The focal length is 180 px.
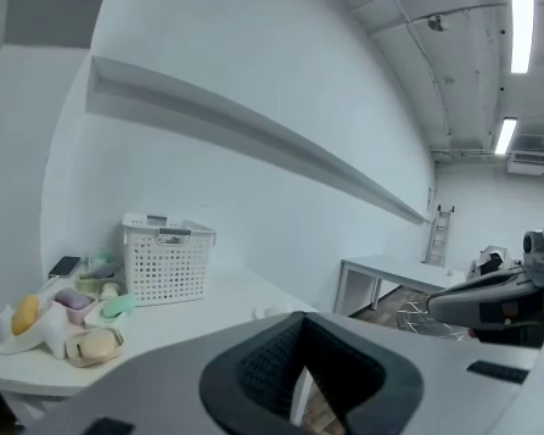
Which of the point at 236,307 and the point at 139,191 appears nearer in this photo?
the point at 236,307

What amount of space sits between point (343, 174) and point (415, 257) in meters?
3.15

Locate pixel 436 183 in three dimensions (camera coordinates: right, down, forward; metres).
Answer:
(4.123, -0.925, 3.507)

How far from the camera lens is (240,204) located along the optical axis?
0.92 meters

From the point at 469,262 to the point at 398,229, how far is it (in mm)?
2608

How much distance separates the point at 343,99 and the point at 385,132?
0.75 meters

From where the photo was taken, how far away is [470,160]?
107.11 inches

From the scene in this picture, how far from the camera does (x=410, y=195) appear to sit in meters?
2.17

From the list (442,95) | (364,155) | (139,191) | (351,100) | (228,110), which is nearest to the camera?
(139,191)

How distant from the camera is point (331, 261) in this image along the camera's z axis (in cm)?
141.2

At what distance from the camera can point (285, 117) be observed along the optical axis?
0.83 metres

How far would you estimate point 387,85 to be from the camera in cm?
154.5

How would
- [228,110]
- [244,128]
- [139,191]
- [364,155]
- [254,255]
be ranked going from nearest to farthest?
[139,191] → [228,110] → [244,128] → [254,255] → [364,155]

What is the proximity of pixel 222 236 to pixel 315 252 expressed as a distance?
70.5 cm

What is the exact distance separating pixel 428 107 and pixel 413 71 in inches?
33.26

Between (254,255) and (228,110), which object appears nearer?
(228,110)

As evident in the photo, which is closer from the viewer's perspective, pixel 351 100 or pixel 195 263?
pixel 195 263

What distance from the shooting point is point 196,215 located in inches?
31.74

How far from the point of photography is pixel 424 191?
274.6 cm

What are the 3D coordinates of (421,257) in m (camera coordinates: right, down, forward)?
(3.540, 0.965, 3.432)

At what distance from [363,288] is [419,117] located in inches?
118.08

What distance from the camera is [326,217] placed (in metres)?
1.32

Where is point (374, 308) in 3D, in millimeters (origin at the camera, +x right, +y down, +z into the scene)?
(1267, 1177, 1942)
